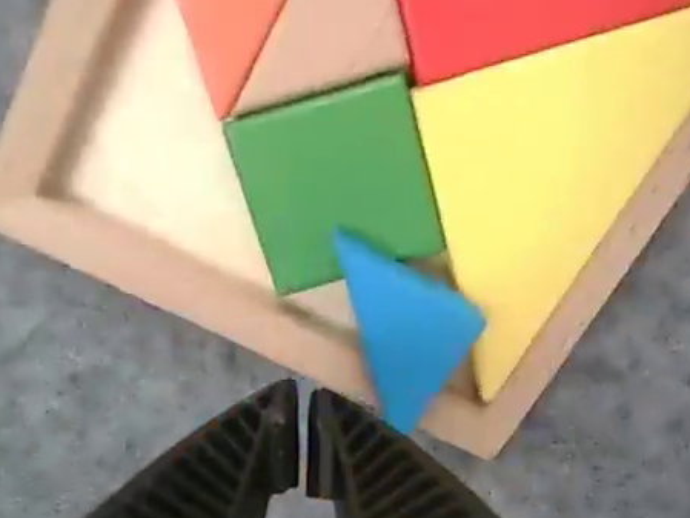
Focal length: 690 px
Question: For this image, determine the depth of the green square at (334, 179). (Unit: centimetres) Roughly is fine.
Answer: 13 centimetres

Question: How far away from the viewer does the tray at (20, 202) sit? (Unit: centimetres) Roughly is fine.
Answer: 13 centimetres

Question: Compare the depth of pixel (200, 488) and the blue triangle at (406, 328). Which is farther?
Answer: The blue triangle at (406, 328)

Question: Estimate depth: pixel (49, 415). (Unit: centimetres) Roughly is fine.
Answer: 15 centimetres

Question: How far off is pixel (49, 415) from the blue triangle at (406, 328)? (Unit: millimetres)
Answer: 82 millimetres

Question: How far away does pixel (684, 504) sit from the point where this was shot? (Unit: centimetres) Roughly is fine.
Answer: 17 centimetres

